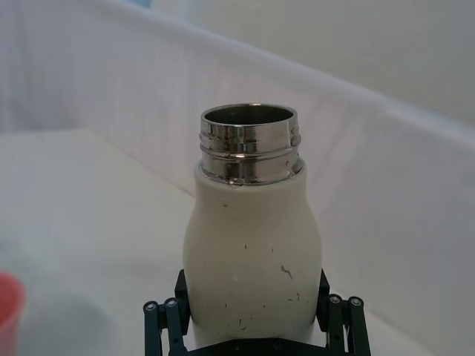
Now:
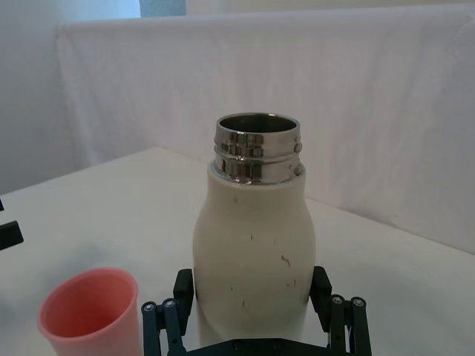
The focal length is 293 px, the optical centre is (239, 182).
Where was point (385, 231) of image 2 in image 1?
hidden
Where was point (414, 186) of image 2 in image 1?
[318, 231]
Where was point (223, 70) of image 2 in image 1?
[174, 77]
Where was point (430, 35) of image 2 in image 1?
[355, 111]
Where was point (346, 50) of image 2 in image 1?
[289, 98]
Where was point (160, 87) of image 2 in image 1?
[106, 72]
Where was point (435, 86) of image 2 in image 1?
[351, 153]
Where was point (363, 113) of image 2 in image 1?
hidden
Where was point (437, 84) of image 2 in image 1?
[353, 151]
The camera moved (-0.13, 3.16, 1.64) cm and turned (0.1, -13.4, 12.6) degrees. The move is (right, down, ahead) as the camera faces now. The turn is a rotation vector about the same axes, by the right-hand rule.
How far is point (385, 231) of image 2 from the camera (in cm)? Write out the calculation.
Same point in image 1: hidden, so can't triangulate
Depth by eye: about 44.6 cm
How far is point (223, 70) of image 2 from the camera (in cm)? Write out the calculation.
Same point in image 1: (174, 77)
Lens distortion: small
With the camera's turn undone = (174, 77) rotated by (-0.1, 13.4, -12.6) degrees = (223, 90)
Parallax in y = 90 - 70 = 20 px
Pixels from centre = 90 - 182 = -92 px
Depth = (focal length * move down - pixels from centre * move ahead) / parallax = (293 * 3.16 - (-92) * 1.64) / 20 = (925.88 - (-150.88)) / 20 = 1076.76 / 20 = 53.8 cm
